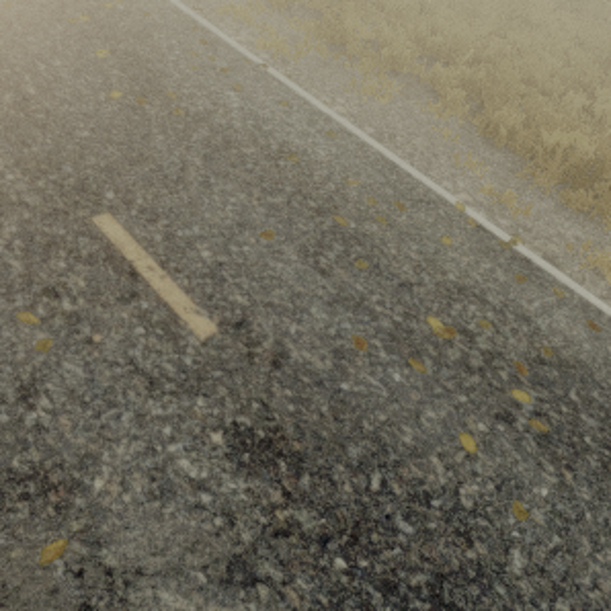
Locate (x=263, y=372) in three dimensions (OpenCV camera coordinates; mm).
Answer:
(-327, 453, 4758)

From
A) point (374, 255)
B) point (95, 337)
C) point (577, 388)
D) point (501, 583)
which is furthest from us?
point (374, 255)

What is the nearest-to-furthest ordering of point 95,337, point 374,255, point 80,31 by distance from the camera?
point 95,337 < point 374,255 < point 80,31

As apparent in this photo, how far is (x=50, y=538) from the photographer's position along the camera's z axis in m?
3.60

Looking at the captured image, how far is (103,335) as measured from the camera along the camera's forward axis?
456 cm

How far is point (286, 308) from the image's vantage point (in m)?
5.26

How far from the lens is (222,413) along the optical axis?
4.43 metres

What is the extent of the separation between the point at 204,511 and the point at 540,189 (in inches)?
242

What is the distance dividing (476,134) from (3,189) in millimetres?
6200

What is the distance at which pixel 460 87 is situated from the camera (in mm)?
9577

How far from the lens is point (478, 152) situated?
8.54m

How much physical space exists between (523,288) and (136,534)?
4.29 meters

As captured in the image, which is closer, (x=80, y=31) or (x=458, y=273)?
(x=458, y=273)

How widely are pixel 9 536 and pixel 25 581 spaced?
0.85 feet

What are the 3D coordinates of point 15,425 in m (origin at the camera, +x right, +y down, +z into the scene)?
(-1.79, 0.72, 3.94)

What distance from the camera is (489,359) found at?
18.3 ft

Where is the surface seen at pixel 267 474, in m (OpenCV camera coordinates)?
(-0.26, 1.03, 4.24)

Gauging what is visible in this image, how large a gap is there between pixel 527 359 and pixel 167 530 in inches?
131

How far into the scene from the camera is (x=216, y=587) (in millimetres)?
3705

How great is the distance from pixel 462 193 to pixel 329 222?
2.20m

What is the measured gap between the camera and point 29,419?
13.1ft

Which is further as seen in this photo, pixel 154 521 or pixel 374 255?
pixel 374 255

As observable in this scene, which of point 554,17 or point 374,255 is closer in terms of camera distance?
point 374,255
